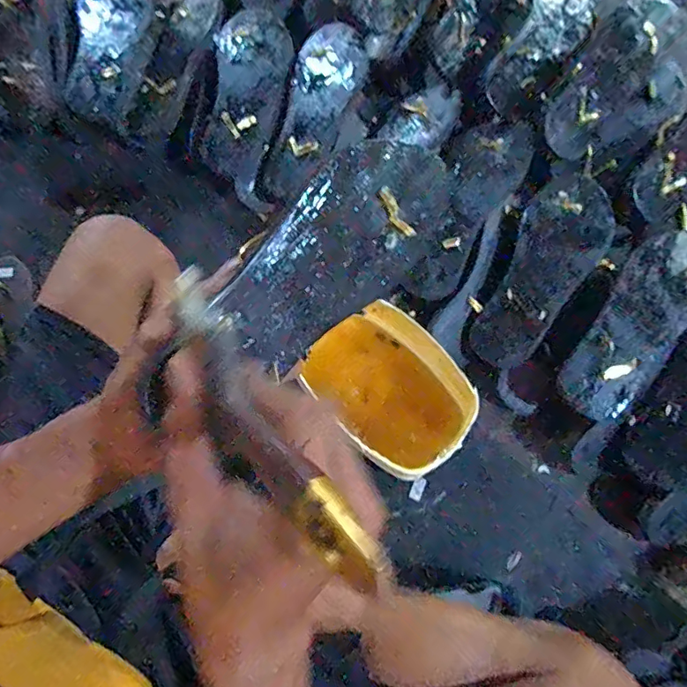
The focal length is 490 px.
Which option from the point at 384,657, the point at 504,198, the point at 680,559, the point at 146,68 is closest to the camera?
the point at 384,657

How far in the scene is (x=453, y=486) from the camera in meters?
0.541

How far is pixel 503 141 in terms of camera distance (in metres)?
0.582

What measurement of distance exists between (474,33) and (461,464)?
0.522 m

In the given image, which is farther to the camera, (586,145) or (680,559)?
(586,145)

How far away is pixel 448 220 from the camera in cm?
57.5

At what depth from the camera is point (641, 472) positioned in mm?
513

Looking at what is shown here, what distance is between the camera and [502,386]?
555 mm

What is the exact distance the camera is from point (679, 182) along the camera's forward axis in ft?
1.834

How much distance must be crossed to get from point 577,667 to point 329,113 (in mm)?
615

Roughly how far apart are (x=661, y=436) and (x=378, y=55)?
55.1 cm

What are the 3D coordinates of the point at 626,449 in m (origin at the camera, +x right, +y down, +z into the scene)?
(0.301, 0.112, 0.524)

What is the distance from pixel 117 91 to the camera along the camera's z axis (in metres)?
0.624

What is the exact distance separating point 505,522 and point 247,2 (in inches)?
28.68

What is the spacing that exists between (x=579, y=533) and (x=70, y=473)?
48.9 cm

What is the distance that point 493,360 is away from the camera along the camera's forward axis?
559 mm

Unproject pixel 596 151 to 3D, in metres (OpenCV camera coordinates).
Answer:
(0.299, -0.227, 0.581)

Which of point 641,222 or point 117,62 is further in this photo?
point 117,62

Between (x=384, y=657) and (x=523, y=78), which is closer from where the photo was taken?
(x=384, y=657)

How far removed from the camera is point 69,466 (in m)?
0.288

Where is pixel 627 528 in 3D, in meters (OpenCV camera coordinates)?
(0.296, 0.193, 0.515)

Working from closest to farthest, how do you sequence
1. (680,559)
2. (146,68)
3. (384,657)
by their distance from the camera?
1. (384,657)
2. (680,559)
3. (146,68)

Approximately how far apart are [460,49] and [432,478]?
1.683ft
